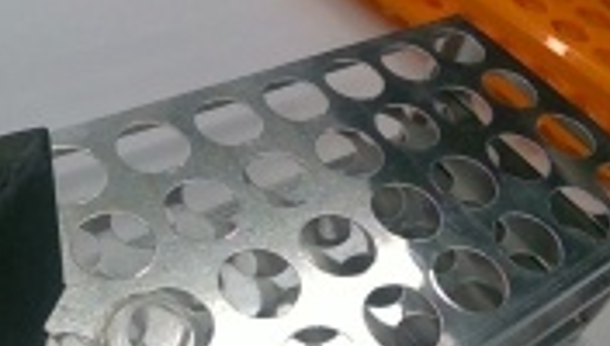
- How far is the point at column 306, row 230 away from the point at column 161, row 181?
A) 19 millimeters B) 37 millimeters
- B
- Estimate how far from the lens the point at column 580, row 174 is.
A) 413 millimeters B) 221 millimeters C) 772 millimeters D) 118 millimeters
- B
- The point at column 417, row 261 and the point at column 112, row 50: which one is nearer to the camera?
A) the point at column 417, row 261 B) the point at column 112, row 50
- A
